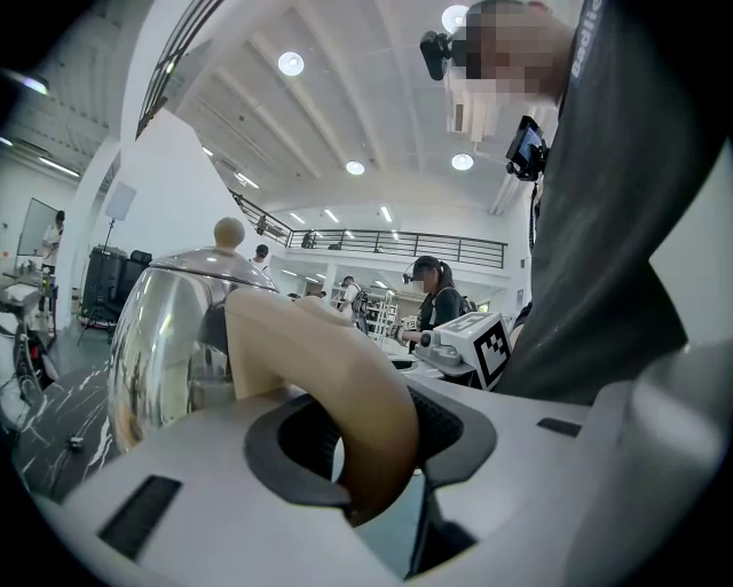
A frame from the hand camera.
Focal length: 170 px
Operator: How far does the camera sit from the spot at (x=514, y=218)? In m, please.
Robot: 3.553 m.
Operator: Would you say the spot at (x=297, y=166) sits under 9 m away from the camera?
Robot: Yes.
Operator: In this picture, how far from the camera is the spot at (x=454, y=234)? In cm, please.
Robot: 485.3 cm.
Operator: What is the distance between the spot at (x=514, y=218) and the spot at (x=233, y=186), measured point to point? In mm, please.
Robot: 10715 mm.
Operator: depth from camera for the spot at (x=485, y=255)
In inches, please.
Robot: 171.3 in.
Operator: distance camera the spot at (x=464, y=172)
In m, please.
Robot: 4.305 m.
